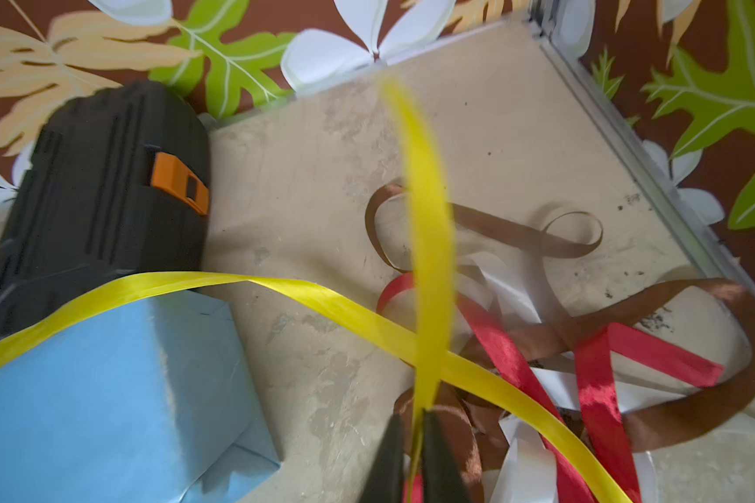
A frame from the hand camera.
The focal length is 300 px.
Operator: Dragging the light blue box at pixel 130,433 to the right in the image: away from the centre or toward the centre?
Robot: toward the centre
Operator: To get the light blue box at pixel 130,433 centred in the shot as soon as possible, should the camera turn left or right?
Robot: left
